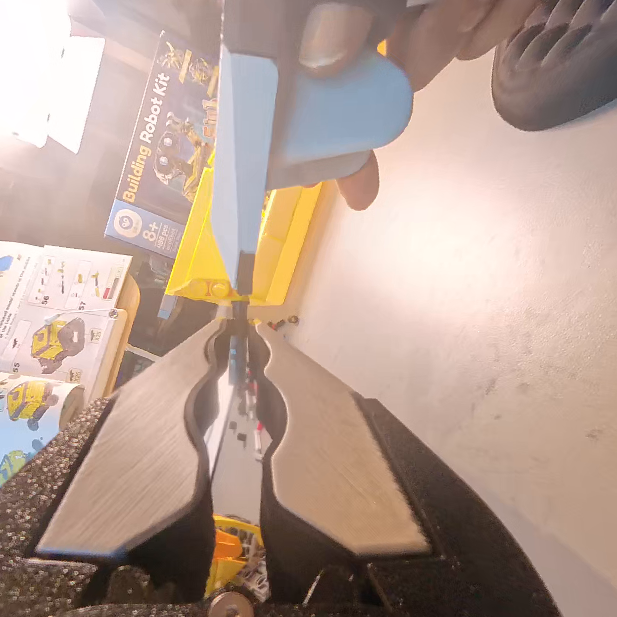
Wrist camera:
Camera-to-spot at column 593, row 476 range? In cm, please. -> 13.5 centimeters.
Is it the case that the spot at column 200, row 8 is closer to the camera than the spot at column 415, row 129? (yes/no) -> No.
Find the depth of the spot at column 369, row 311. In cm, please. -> 28.2 centimeters.
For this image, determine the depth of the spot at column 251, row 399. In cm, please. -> 40.5 centimeters.
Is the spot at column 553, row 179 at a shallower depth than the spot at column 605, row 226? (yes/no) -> No.
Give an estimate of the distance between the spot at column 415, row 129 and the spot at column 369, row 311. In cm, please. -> 13.5 centimeters.
